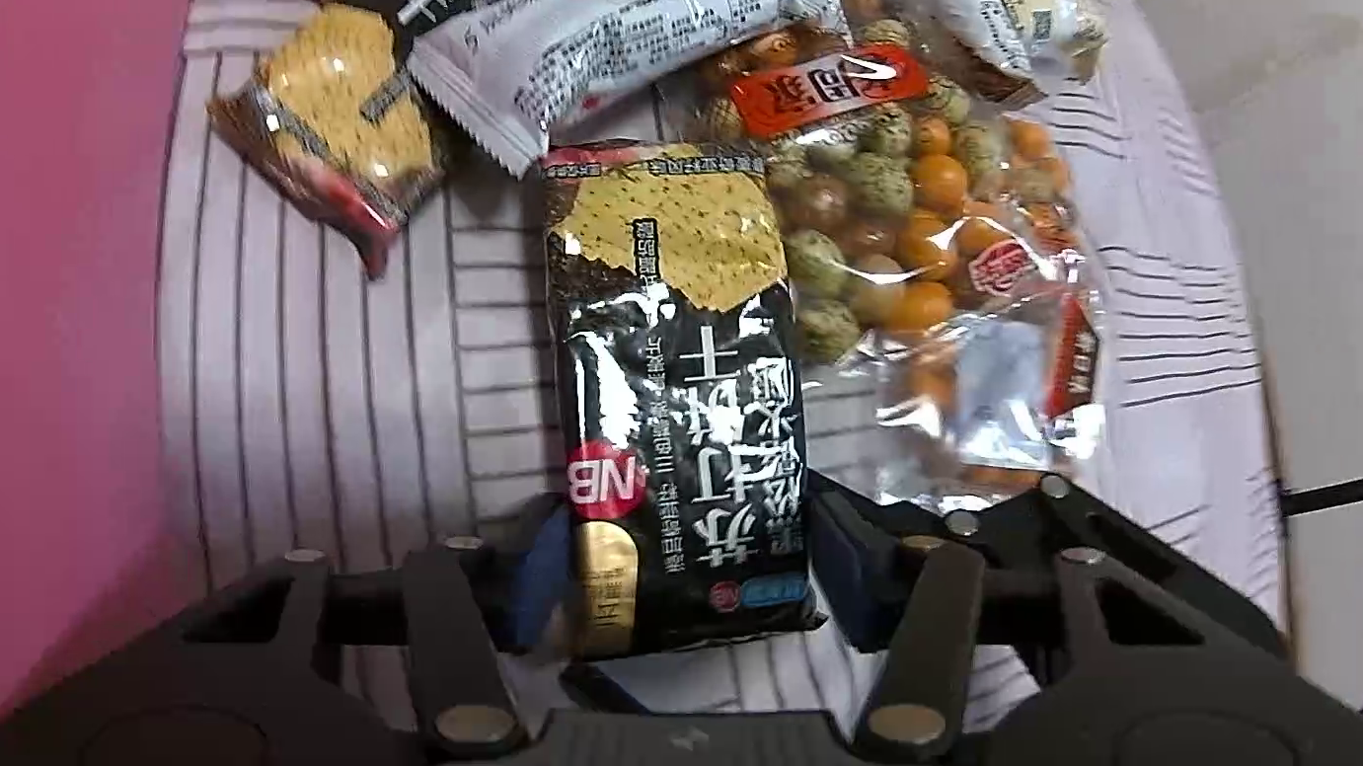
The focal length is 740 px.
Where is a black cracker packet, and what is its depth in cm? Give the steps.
Position in the image: (679, 394)
Opposite edges: (655, 146), (700, 644)
Size in pixels = sqrt((700 - 655)^2 + (644 - 146)^2) = 500 px
Actual size ≈ 10.8 cm
Depth = focal length * actual size / size in pixels = 740 * 10.8 / 500 = 16.0 cm
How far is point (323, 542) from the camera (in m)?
0.140
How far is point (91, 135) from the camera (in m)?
0.083
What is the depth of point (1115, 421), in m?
0.271
